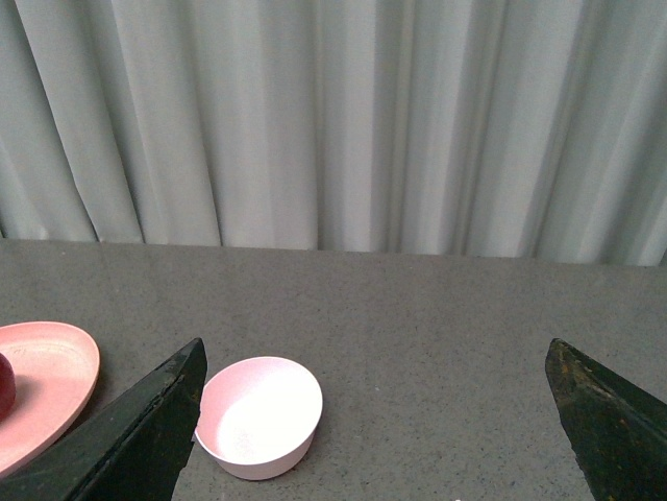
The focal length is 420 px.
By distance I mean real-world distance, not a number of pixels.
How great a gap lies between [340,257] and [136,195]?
37.4 cm

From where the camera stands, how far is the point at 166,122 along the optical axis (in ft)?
2.045

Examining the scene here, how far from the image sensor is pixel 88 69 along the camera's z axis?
601 mm

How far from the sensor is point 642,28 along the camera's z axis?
54.1 cm

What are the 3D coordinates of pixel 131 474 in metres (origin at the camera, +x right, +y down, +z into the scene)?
(-0.035, 0.037, 0.070)

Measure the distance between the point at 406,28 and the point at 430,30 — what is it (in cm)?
3.4

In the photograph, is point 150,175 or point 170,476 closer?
point 170,476

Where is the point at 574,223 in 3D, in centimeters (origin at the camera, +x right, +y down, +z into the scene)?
(40.6, -5.4, 69.6)

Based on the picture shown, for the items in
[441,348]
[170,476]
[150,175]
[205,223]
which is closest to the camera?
[170,476]

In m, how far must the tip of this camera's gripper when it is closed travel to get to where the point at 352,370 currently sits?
0.403

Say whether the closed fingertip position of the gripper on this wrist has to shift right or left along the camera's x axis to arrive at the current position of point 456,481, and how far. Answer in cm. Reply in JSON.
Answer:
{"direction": "right", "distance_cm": 10.2}

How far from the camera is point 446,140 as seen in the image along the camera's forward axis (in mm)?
633

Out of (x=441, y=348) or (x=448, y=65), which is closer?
(x=441, y=348)

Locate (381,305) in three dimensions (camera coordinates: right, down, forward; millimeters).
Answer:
(68, 71, 593)

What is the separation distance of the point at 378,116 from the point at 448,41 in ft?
0.449

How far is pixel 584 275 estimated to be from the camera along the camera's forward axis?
660 millimetres

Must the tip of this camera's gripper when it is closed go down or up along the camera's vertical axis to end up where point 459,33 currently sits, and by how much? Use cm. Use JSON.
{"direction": "up", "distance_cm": 32.3}

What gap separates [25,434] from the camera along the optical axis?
409 mm

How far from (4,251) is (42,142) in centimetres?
22.7

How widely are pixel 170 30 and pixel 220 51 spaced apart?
69 mm

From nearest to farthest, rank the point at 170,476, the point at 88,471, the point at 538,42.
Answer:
the point at 88,471, the point at 170,476, the point at 538,42

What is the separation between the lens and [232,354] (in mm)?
513

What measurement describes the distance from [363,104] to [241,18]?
0.662 ft

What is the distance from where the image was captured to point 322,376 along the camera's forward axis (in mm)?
481

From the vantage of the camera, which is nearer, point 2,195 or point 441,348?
point 441,348

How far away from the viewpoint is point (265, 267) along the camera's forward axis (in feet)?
2.229

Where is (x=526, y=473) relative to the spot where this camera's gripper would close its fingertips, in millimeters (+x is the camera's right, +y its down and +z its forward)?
(168, 176, 275)
